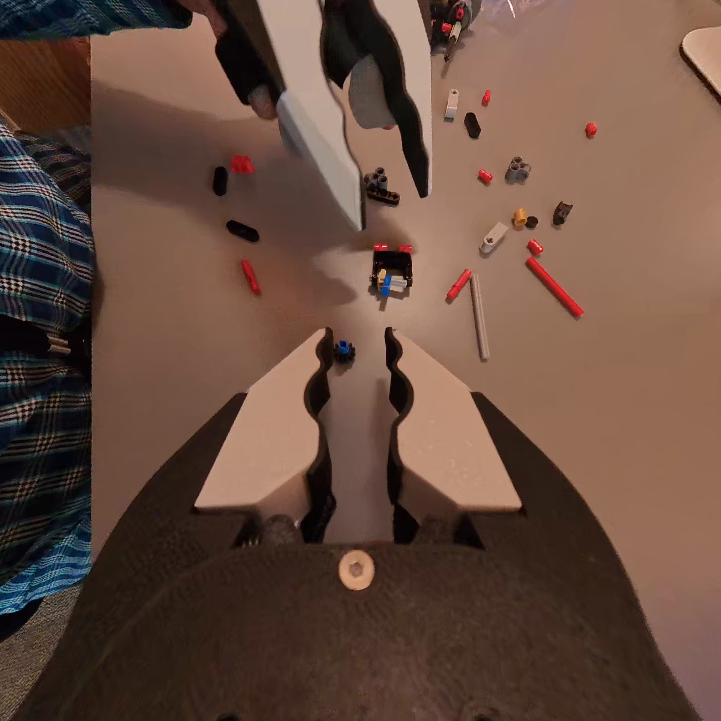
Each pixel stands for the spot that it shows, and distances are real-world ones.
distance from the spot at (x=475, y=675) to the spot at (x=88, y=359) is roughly 8.9 inches
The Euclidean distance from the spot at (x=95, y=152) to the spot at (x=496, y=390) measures 13.1 inches.
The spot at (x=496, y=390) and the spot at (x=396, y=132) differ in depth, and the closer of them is the spot at (x=496, y=390).
